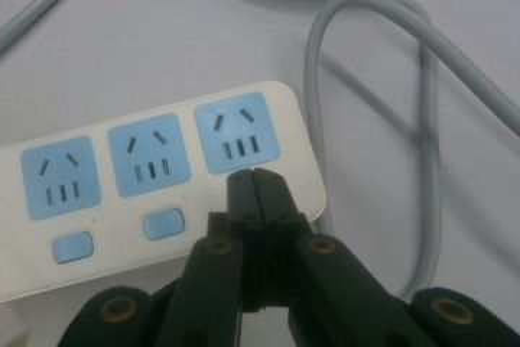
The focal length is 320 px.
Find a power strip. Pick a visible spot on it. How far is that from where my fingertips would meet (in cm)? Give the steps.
Where the fingertips would meet: pixel (249, 191), depth ≈ 11.2 cm
Power strip: pixel (85, 201), depth ≈ 14.3 cm
Ahead = object depth - fingertip depth = 14.3 - 11.2 = 3.1 cm
Right of the fingertips ≈ -7.2 cm
Down from the fingertips ≈ 0.6 cm
Total distance = √(ahead² + right² + down²) = √(3.1² + (-7.2)² + 0.6²) = 7.9 cm
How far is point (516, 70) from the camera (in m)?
0.182
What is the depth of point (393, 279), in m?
0.162
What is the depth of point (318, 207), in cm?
14.1
